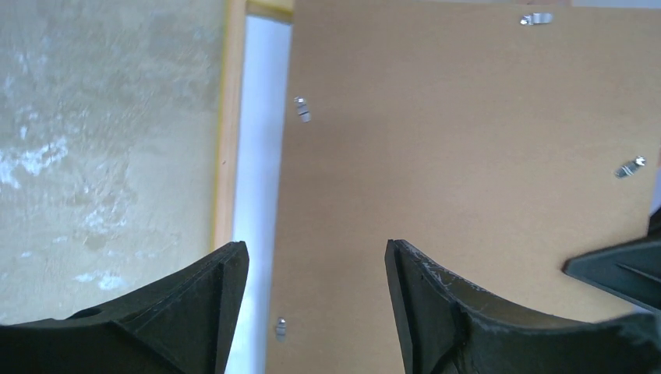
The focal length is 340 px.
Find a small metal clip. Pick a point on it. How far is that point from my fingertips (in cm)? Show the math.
Where the fingertips would meet: at (317, 247), depth: about 14.8 cm
Small metal clip: at (535, 19), depth: about 26.7 cm
Forward = object depth - fingertip depth = 26.7 - 14.8 = 11.9 cm
Right of the fingertips: about 17.0 cm
Down from the fingertips: about -16.3 cm
Total distance = sqrt(forward^2 + right^2 + down^2) = sqrt(11.9^2 + 17.0^2 + (-16.3)^2) = 26.4 cm
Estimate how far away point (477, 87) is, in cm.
27.5
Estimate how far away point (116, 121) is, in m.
0.276
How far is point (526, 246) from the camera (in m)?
0.276
